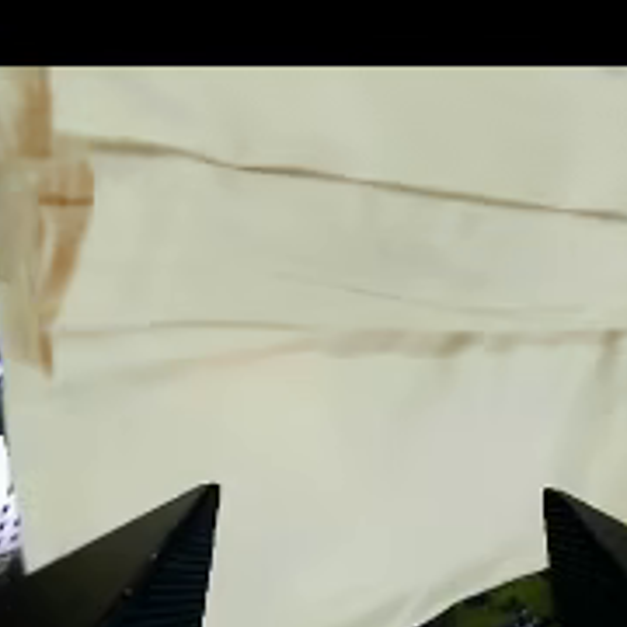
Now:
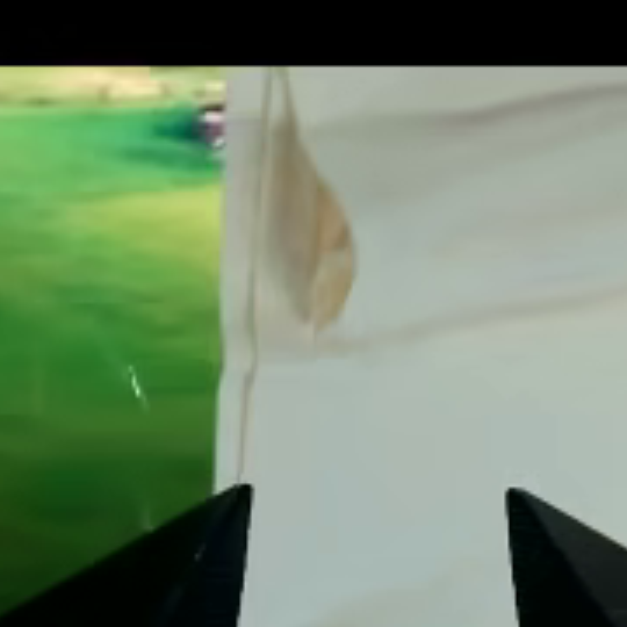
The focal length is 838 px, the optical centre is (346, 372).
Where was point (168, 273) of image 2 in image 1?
out of view
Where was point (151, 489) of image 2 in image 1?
out of view
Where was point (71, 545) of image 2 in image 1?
out of view
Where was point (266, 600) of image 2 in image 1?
out of view
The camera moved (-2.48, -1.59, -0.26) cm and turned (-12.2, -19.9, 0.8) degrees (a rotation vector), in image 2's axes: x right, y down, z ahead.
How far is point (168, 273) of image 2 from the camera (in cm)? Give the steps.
Same point in image 1: out of view, so can't triangulate
Depth by eye ≈ 25.0 cm
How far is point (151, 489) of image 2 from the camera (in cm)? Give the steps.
Same point in image 1: out of view, so can't triangulate
Depth by eye ≈ 28.2 cm
